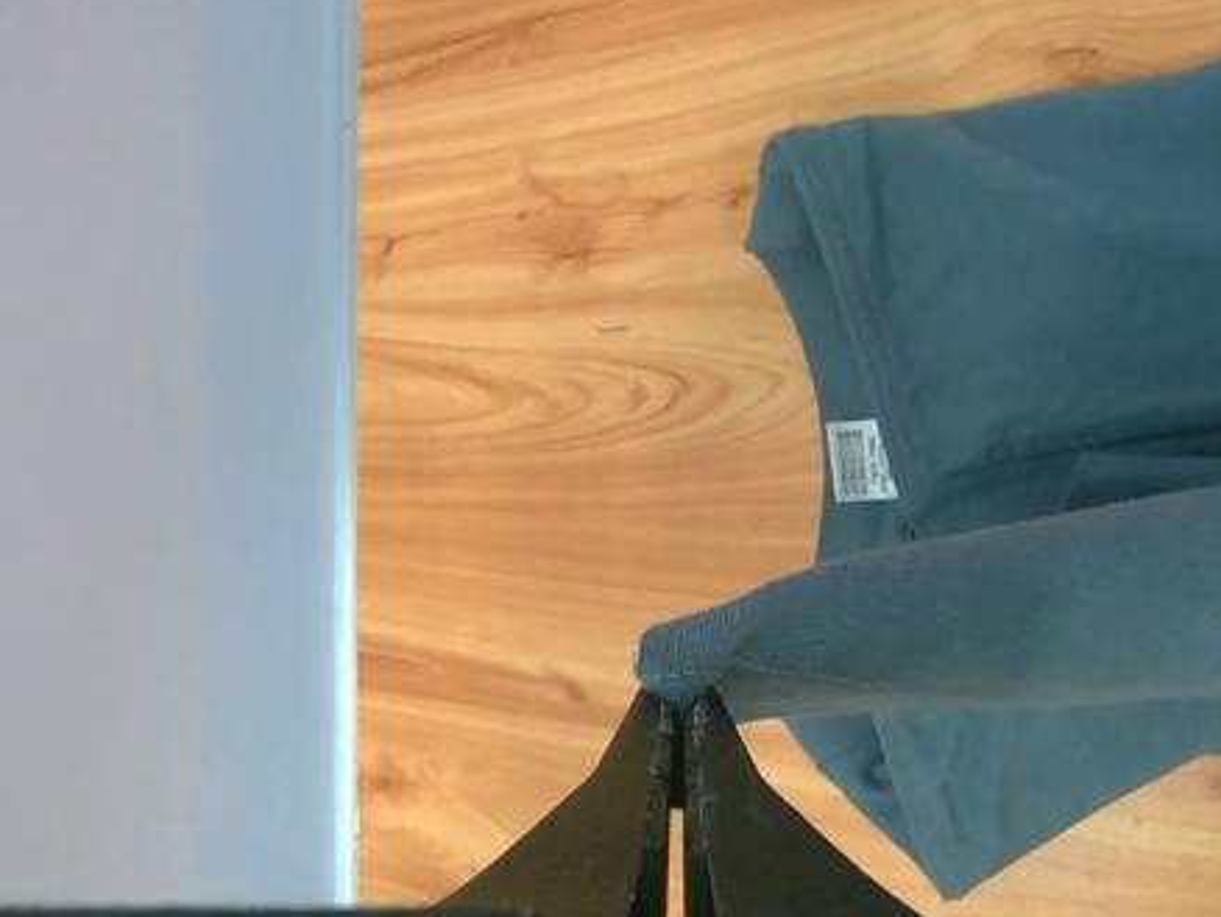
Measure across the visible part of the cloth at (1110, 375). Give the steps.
Real size ≈ 19.2 cm
Endpoints: (1048, 95), (1194, 754)
Size in the image = √((1194 − 1048)² + (754 − 95)²) = 675 px
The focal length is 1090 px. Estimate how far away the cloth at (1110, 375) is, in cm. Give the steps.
Distance = focal length × real size / size in the image = 1090 × 19.2 / 675 = 31.0 cm
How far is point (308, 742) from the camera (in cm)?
51.2
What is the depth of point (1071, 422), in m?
0.316
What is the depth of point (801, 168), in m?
0.329
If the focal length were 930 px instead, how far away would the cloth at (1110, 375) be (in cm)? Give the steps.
Distance = focal length × real size / size in the image = 930 × 19.2 / 675 = 26.5 cm
